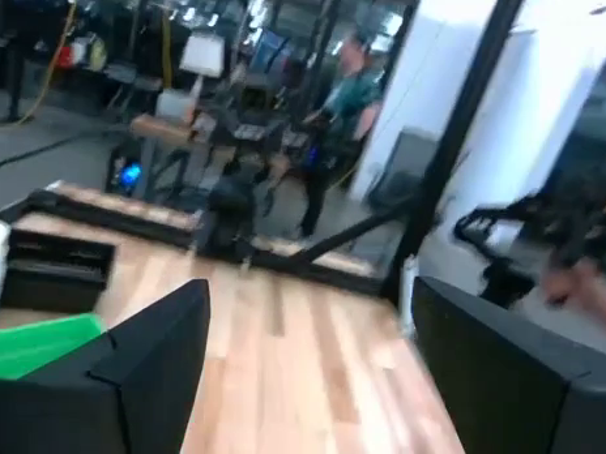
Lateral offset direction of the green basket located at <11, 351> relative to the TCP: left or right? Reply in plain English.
To center on the green basket located at <11, 351>, the arm must translate left.
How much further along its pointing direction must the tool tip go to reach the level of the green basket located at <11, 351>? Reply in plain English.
Counting only the direction the gripper points, the green basket located at <11, 351> is ahead of the jaw tips by 0.232 metres.
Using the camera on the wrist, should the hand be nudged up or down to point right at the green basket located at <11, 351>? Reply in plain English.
In image space, the end effector points at the green basket located at <11, 351> after moving down.
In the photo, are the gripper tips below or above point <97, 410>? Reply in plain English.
The gripper tips appear above point <97, 410> in the photo.
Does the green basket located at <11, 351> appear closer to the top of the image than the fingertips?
No.
